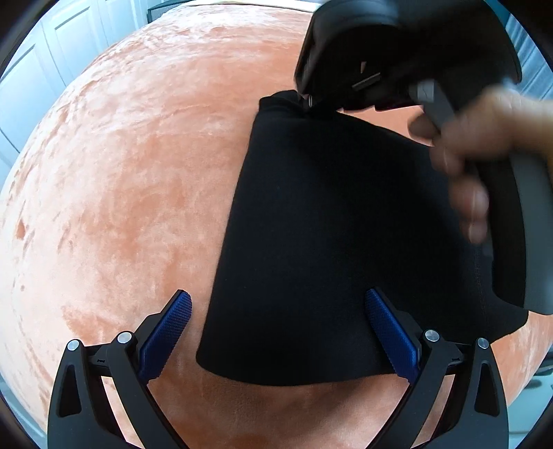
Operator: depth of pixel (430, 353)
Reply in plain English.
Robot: About 54 mm from the camera.
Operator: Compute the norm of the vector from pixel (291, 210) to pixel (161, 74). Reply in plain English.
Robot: Somewhere around 271 mm.
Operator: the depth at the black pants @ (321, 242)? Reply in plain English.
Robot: Maybe 126 mm.
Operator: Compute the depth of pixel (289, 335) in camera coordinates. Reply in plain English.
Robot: Estimated at 108 mm.
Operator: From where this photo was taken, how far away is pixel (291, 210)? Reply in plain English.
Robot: About 131 mm.
